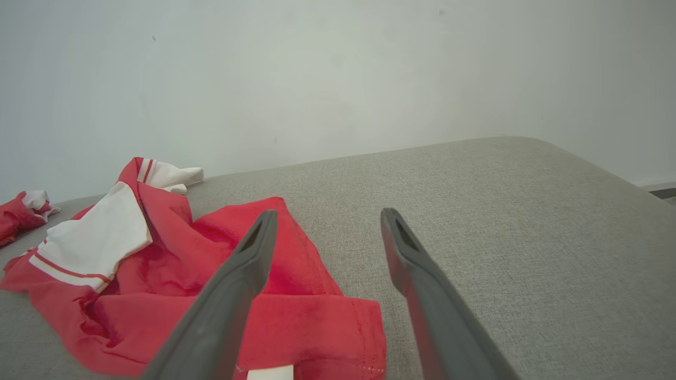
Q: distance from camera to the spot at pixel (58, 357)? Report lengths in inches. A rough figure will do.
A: 7 in.
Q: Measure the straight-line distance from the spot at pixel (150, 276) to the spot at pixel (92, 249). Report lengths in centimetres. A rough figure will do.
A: 9 cm.
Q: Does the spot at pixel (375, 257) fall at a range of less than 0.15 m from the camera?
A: No.
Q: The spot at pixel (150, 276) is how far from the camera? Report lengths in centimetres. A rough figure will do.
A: 23 cm.
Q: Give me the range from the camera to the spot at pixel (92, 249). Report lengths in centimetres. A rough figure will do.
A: 25 cm.
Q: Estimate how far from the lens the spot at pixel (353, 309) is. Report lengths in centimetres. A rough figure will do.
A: 17 cm.
